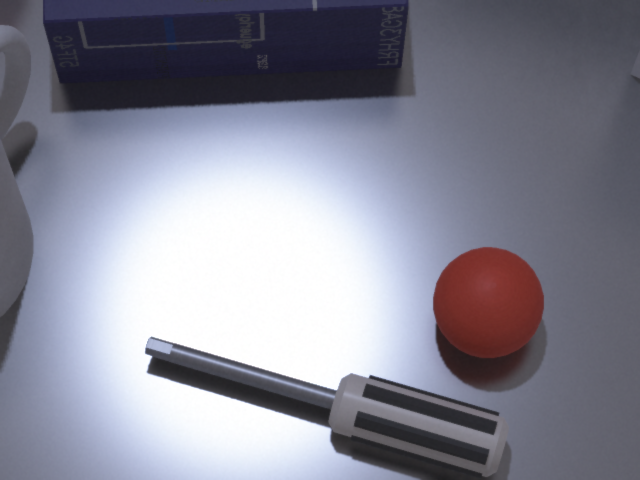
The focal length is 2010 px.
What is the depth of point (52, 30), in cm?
78.0
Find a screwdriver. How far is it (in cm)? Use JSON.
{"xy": [374, 411], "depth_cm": 75.8}
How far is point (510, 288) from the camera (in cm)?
75.7
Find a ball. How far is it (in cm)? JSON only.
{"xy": [488, 302], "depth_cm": 75.5}
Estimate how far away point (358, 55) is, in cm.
81.7
